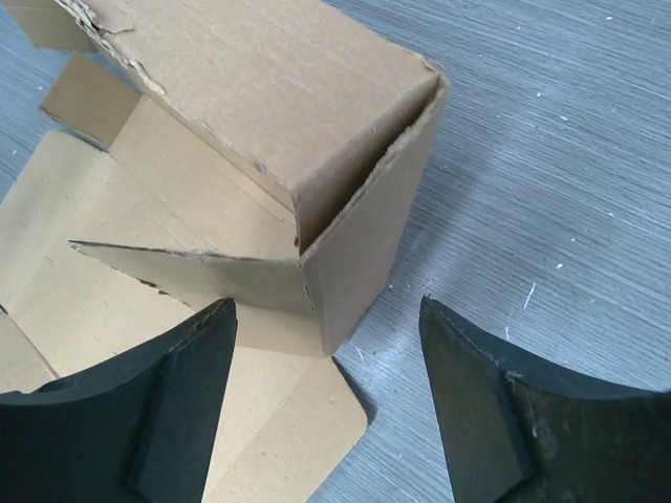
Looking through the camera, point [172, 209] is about 32.9 cm away.
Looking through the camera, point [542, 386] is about 6.9 cm away.
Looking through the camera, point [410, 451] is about 26.6 cm away.
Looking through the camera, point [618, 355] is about 23.5 cm away.
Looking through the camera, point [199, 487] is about 11.1 cm away.
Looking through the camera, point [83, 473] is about 6.3 cm away.
